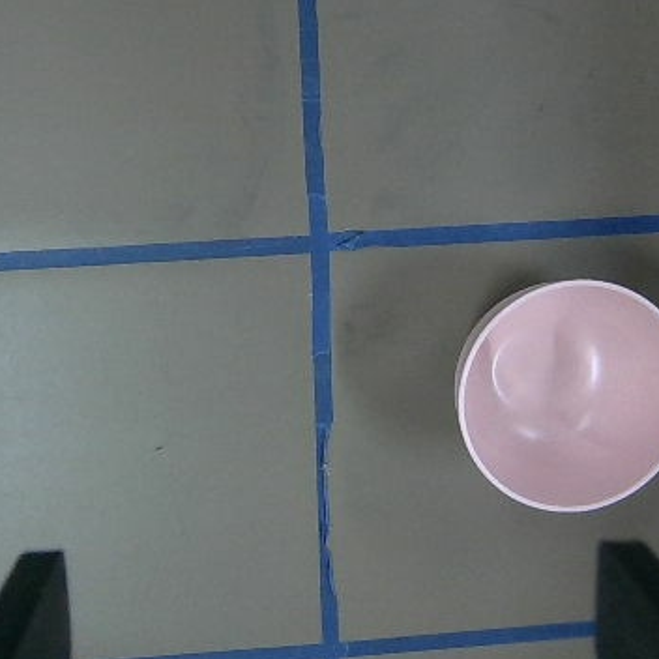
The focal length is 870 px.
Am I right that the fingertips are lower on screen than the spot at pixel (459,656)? Nope.
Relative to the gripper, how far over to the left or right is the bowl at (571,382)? 6.1 inches to the right to line up with the bowl at (571,382).
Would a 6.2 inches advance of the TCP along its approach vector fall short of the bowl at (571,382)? yep
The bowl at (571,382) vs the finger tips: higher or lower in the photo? The bowl at (571,382) is higher in the photo.
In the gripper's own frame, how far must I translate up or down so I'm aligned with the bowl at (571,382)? The gripper's vertical error to the bowl at (571,382), expressed in its own frame, is 1.8 inches down.
